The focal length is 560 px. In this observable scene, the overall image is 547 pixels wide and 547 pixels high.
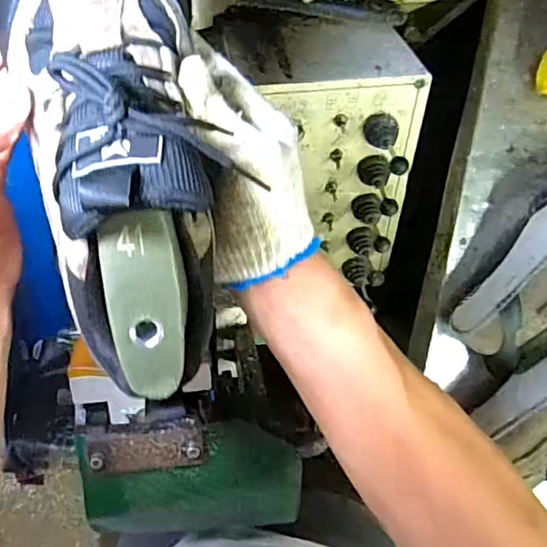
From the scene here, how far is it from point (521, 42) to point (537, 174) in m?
0.177

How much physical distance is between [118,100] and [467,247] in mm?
637

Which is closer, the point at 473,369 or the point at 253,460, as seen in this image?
the point at 253,460

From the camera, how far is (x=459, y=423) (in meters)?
0.354

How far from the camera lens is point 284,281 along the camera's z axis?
1.101ft

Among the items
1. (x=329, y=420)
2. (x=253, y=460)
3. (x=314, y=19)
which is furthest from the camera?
(x=314, y=19)

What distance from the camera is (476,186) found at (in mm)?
768

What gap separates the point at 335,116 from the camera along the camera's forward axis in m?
0.655

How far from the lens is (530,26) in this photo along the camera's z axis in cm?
76.1

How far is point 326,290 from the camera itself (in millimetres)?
340

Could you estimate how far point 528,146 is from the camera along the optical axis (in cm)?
77.0

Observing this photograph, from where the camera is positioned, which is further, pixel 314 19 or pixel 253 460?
pixel 314 19

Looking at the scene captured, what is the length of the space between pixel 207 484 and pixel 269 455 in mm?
54

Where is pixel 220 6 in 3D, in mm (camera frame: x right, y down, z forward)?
(-39, -193, 394)

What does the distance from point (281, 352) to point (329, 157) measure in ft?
1.294

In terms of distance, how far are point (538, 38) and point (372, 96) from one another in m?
0.290

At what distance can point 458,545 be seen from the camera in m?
0.350

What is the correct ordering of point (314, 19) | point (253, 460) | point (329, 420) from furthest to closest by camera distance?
point (314, 19)
point (253, 460)
point (329, 420)

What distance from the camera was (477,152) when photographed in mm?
763

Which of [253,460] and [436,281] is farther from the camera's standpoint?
[436,281]

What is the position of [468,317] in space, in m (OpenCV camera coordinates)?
(0.244, 0.053, 0.742)

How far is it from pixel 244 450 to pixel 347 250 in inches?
16.16

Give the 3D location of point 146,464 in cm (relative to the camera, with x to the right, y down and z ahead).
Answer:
(-9.6, 14.1, 42.4)
